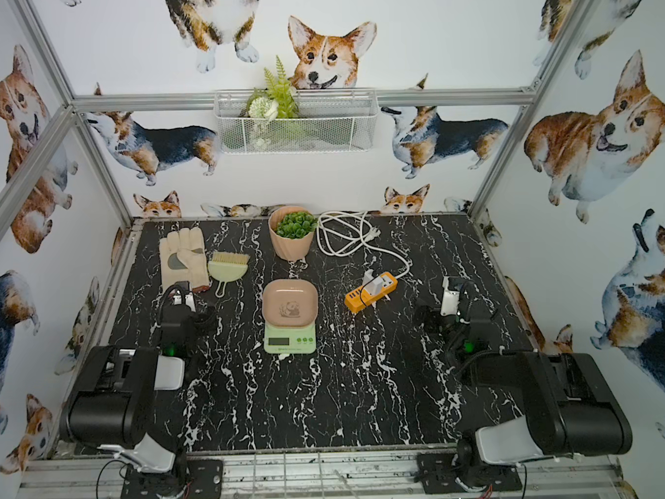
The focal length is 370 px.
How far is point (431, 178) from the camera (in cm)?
116.7
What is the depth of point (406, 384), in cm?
88.2
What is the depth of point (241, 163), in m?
1.124
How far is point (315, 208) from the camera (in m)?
1.262
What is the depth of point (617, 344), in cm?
75.6
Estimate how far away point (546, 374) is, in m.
0.487
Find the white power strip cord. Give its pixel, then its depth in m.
(338, 232), 1.150 m
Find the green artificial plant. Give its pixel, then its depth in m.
(293, 225), 1.027 m
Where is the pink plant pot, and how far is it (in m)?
(295, 250), 1.080 m
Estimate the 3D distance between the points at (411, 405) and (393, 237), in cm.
52.7
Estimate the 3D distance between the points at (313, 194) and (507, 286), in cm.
66.6
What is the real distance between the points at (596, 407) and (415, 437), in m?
0.417
